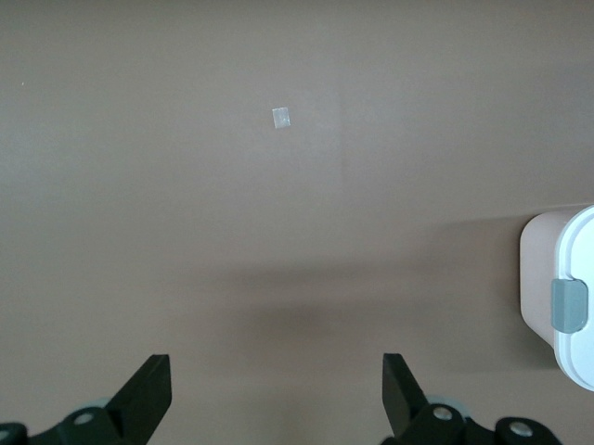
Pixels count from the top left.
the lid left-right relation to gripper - right
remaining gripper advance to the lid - 25.5 cm
